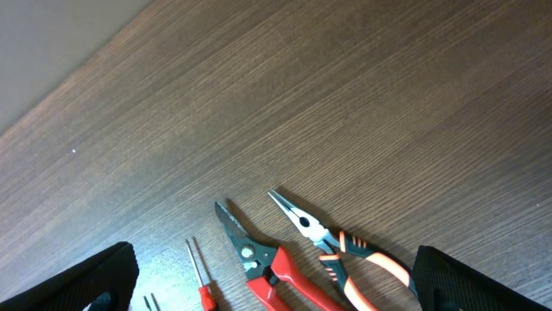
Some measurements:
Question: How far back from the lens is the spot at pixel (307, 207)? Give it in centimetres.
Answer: 27.7

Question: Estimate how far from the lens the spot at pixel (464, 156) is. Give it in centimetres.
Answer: 24.7

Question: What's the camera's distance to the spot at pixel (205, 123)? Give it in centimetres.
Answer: 32.4

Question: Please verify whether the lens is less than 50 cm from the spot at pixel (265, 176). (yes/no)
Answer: Yes.

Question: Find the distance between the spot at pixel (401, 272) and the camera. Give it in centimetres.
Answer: 23.0

